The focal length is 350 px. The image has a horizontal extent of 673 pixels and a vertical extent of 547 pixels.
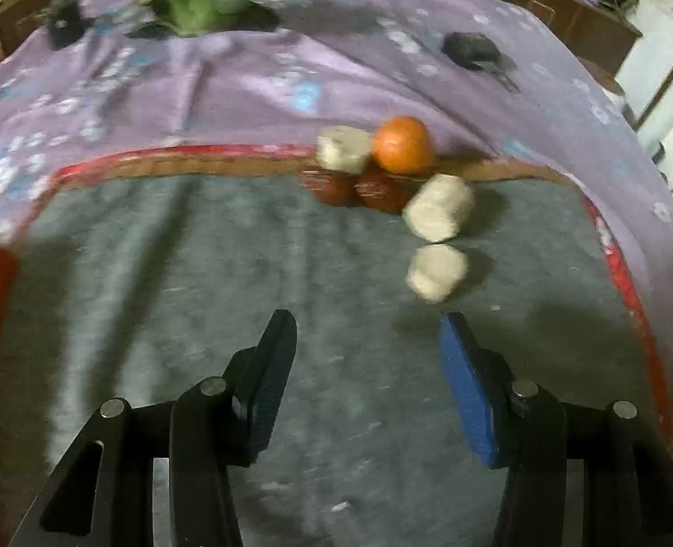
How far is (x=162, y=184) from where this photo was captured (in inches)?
7.28

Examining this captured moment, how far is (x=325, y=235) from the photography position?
0.599 feet

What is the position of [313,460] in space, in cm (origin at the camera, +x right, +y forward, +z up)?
(-1.1, 13.4, -7.8)

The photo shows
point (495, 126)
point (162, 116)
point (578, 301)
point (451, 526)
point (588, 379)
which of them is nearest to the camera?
point (451, 526)

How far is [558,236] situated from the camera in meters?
0.194

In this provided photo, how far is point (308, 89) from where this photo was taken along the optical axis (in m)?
0.227

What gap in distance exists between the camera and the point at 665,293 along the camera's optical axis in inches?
7.20

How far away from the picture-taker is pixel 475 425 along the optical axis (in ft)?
0.249

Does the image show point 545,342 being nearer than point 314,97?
Yes

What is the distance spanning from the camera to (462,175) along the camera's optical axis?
0.675 ft

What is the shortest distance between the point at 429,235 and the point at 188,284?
12.6 cm

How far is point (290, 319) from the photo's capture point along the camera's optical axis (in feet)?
0.381

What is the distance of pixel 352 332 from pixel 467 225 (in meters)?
0.092

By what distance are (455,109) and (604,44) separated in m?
1.429

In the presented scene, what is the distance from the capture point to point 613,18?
2.604 feet

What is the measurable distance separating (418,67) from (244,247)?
237mm

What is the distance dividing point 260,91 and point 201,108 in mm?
47

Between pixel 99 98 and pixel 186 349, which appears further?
pixel 99 98

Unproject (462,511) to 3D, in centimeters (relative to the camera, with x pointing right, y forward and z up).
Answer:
(5.2, 12.4, -10.8)

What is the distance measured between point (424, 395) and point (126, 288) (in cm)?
15.2

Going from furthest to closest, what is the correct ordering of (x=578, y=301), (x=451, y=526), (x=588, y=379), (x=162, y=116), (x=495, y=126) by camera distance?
(x=495, y=126) → (x=162, y=116) → (x=578, y=301) → (x=588, y=379) → (x=451, y=526)

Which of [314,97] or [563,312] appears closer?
[563,312]

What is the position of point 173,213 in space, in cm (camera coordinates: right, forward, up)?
(-9.0, 17.8, 3.0)
